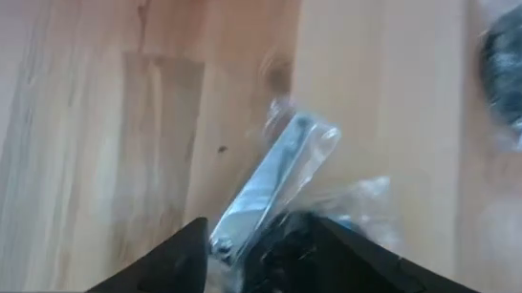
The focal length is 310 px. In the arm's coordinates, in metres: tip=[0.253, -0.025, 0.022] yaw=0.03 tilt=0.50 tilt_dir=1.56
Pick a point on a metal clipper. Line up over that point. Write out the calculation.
Metal clipper: pixel (275, 186)
Going straight down, the gripper lands at: (261, 227)
Offset right in the picture: about 0.008 m
Offset up in the picture: about 0.018 m
Picture right, in the arm's axes = (cos(yaw), sin(yaw)) = (cos(0.03), sin(0.03)) = (1.000, 0.030)
Picture up, in the arm's axes = (-sin(yaw), cos(yaw)) = (-0.030, 1.000)
Move = offset right * picture right + offset up * picture up = 0.008 * (1.000, 0.030) + 0.018 * (-0.030, 1.000) = (0.007, 0.018) m
Target = tip + move = (0.253, -0.025) + (0.007, 0.018) = (0.260, -0.007) m
Length of the move = sqrt(0.007^2 + 0.018^2) = 0.019 m
Lined up before moving (within 0.02 m)? 0.019 < 0.02, so yes
